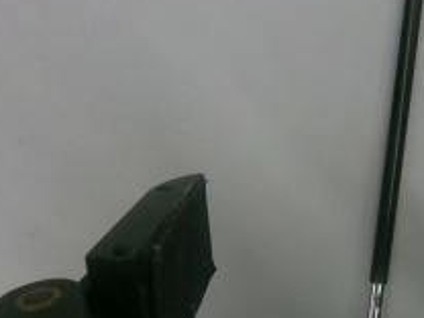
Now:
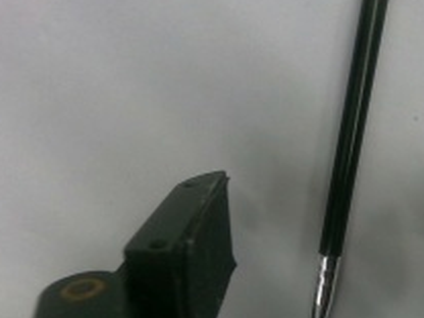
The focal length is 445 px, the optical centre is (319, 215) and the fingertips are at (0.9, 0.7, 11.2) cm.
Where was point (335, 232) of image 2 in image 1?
[383, 260]
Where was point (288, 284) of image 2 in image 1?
[342, 308]
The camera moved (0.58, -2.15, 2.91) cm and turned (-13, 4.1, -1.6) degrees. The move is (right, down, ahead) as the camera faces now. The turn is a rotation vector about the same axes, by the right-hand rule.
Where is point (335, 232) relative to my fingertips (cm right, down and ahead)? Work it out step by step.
Same point in image 1: (383, 260)
Lens distortion: small
Corrected for the turn = (383, 260) rotated by (13, -4.1, 1.6) degrees = (351, 160)
Disparity in y = 160 - 232 = -72 px
Pixels from centre = 160 - 215 = -55 px
Depth = (focal length · move down - pixels from centre · move ahead) / disparity = (445 · (-2.15) - (-55) · 2.91) / (-72) = (-956.75 - (-160.05)) / (-72) = -796.7 / (-72) = 11.1 cm
Right of the camera = (x - centre x) · depth / focal length = (335 - 319) · 11.1 / 445 = 0.4 cm
Down from the camera = (y - centre y) · depth / focal length = (232 - 215) · 11.1 / 445 = 0.4 cm
Offset = (right, down, depth) - fingertips = (0.4, 0.4, 11.1) - (0.9, 0.7, 11.2) = (-0.5, -0.3, -0.1) cm
Between the fingers? yes
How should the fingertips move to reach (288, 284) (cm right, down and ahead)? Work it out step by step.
Same point in image 1: (342, 308)
Lens distortion: small
Corrected for the turn = (342, 308) rotated by (13, -4.1, 1.6) degrees = (309, 206)
Disparity in y = 206 - 284 = -78 px
Pixels from centre = 206 - 215 = -9 px
Depth = (focal length · move down - pixels from centre · move ahead) / disparity = (445 · (-2.15) - (-9) · 2.91) / (-78) = (-956.75 - (-26.19)) / (-78) = -930.56 / (-78) = 11.9 cm
Right of the camera = (x - centre x) · depth / focal length = (288 - 319) · 11.9 / 445 = -0.8 cm
Down from the camera = (y - centre y) · depth / focal length = (284 - 215) · 11.9 / 445 = 1.8 cm
Offset = (right, down, depth) - fingertips = (-0.8, 1.8, 11.9) - (0.9, 0.7, 11.2) = (-1.7, 1.1, 0.7) cm
Between the fingers? maybe
